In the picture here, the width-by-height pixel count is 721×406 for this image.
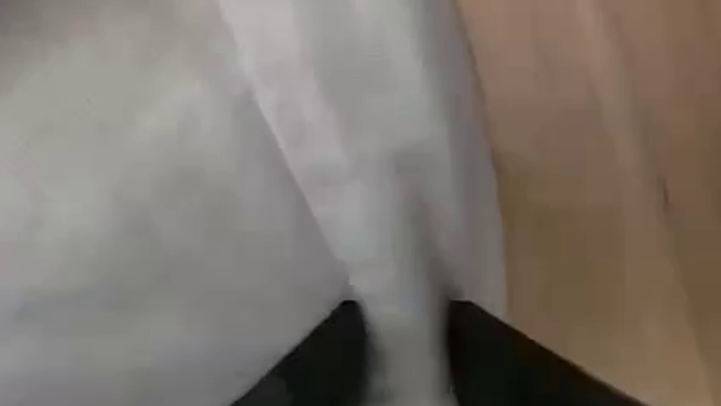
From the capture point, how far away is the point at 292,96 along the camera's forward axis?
10.6 centimetres

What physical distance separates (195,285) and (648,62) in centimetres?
10.0

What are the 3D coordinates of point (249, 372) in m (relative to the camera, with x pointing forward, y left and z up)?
(0.106, 0.021, -0.033)

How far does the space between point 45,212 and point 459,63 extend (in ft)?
0.276

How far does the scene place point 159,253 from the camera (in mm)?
106

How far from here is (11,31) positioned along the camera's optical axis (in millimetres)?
105

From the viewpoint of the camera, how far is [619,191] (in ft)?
0.359

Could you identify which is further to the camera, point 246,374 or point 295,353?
point 246,374

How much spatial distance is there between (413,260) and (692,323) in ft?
0.190

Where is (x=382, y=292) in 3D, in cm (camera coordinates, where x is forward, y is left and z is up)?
(10.5, -0.4, -1.7)

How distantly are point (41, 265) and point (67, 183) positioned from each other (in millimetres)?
17

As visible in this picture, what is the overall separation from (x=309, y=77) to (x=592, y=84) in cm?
5.6

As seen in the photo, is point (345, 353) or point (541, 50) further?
point (541, 50)

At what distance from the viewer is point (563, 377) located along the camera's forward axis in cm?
7.1

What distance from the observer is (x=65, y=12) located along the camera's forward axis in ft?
0.346

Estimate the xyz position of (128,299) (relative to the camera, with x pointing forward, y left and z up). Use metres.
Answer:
(0.106, 0.045, -0.019)

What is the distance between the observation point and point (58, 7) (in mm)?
105

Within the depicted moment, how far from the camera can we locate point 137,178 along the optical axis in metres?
0.106

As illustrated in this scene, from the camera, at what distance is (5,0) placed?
0.105m

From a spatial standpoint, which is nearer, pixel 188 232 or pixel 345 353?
pixel 345 353

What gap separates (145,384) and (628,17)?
12.0 cm
